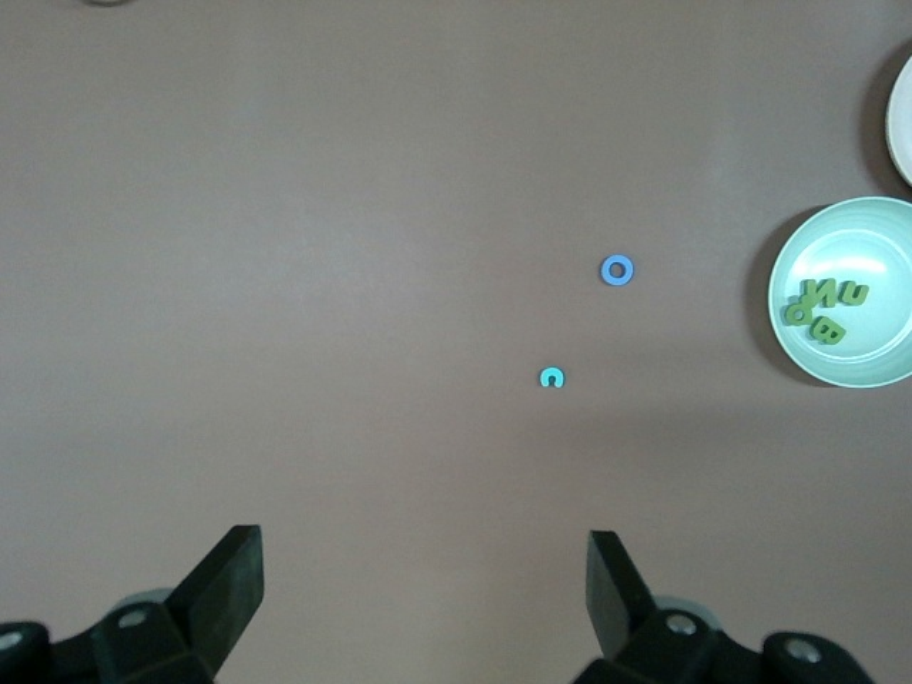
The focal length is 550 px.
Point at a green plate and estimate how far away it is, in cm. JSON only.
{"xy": [844, 331], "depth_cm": 59.0}
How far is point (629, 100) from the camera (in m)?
0.589
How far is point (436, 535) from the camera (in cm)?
64.1
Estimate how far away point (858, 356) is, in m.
0.597
